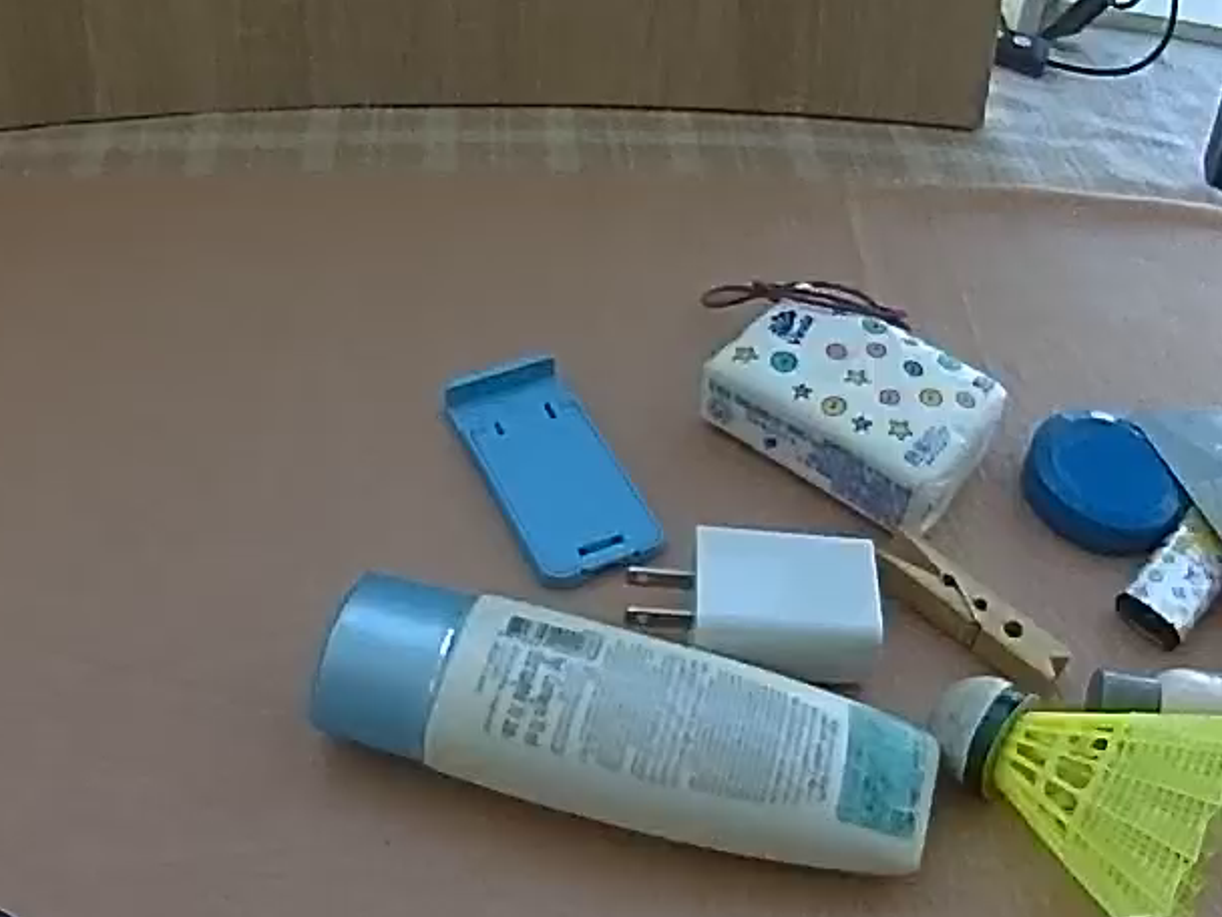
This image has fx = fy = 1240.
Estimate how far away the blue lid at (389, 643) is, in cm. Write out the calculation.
Real size ≈ 3.9 cm
Edge pixels: (355, 742), (411, 583)
Apparent size = √((411 − 355)² + (742 − 583)²) = 169 px
Distance = focal length × real size / apparent size = 1240 × 3.9 / 169 = 28.6 cm
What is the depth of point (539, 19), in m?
0.463
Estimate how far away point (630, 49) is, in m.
0.472
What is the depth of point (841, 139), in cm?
48.0
